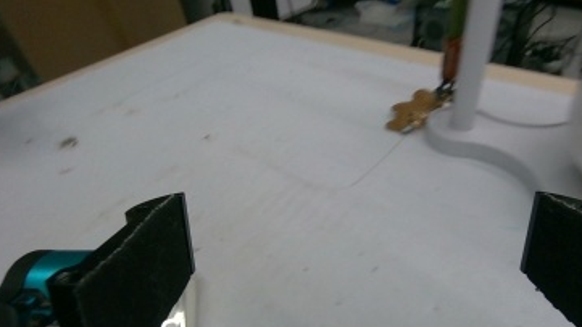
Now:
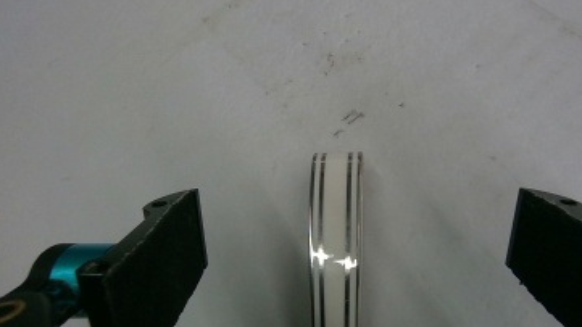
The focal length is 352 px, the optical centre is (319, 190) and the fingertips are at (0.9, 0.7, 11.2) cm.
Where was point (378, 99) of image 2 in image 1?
[207, 238]
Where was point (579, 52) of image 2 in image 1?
[313, 194]
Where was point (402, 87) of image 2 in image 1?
[221, 230]
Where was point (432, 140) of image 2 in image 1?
[237, 254]
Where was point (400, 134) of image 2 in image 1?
[219, 255]
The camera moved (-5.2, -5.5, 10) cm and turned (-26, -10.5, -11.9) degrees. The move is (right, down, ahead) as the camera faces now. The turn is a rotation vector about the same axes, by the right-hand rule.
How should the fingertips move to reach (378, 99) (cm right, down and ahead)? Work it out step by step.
In image 1: (207, 238)
Lens distortion: small
Without the rotation = (207, 238) rotated by (26, 10.5, 11.9) degrees = (281, 58)
Disparity in x = 281 − 378 = -97 px
Pixels from centre = 281 − 319 = -38 px
Depth = (focal length × move right − pixels from centre × move ahead) ÷ disparity = (352 × (-5.2) − (-38) × 10) ÷ (-97) = (-1830.4 − (-380)) ÷ (-97) = -1450.4 ÷ (-97) = 15.0 cm
Right of the camera = (x − centre x) × depth ÷ focal length = (378 − 319) × 15.0 ÷ 352 = 2.5 cm
Down from the camera = (y − centre y) × depth ÷ focal length = (99 − 190) × 15.0 ÷ 352 = -3.9 cm
Offset = (right, down, depth) − fingertips = (2.5, -3.9, 15.0) − (0.9, 0.7, 11.2) = (1.6, -4.6, 3.8) cm
Is that point where the fingertips would close? no
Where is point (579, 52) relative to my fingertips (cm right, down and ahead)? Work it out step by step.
In image 1: (313, 194)
Lens distortion: small
Without the rotation = (313, 194) rotated by (26, 10.5, 11.9) degrees = (399, 29)
Disparity in x = 399 − 579 = -180 px
Pixels from centre = 399 − 319 = 80 px
Depth = (focal length × move right − pixels from centre × move ahead) ÷ disparity = (352 × (-5.2) − 80 × 10) ÷ (-180) = (-1830.4 − 800) ÷ (-180) = -2630.4 ÷ (-180) = 14.6 cm
Right of the camera = (x − centre x) × depth ÷ focal length = (579 − 319) × 14.6 ÷ 352 = 10.8 cm
Down from the camera = (y − centre y) × depth ÷ focal length = (52 − 190) × 14.6 ÷ 352 = -5.7 cm
Offset = (right, down, depth) − fingertips = (10.8, -5.7, 14.6) − (0.9, 0.7, 11.2) = (9.9, -6.4, 3.4) cm
Is that point where the fingertips would close? no
